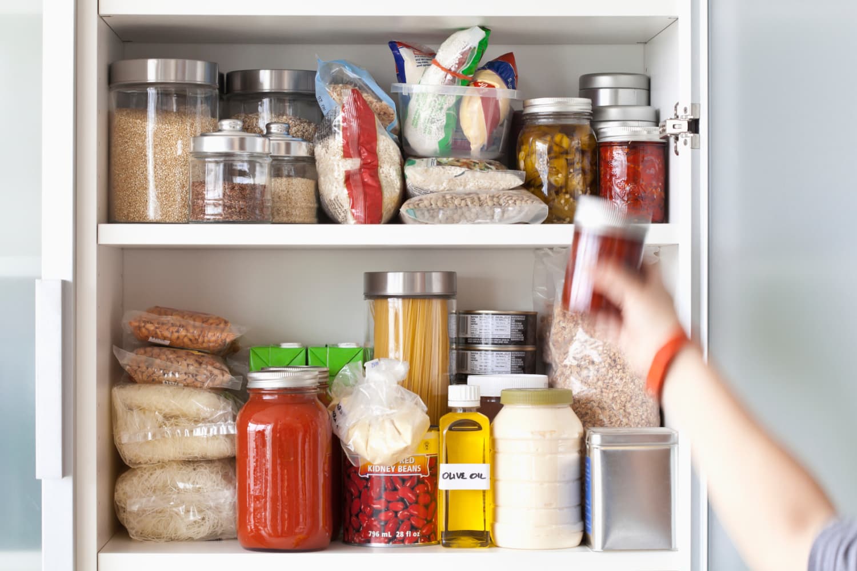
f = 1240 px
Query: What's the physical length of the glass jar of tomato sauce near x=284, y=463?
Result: 0.6 feet
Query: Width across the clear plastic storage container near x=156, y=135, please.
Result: 0.3 feet
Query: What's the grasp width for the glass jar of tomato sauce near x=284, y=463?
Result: 0.3 feet
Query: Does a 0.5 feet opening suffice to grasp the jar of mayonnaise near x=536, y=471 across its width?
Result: yes
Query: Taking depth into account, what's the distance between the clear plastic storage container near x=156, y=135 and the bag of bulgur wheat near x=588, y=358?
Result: 1.6 feet
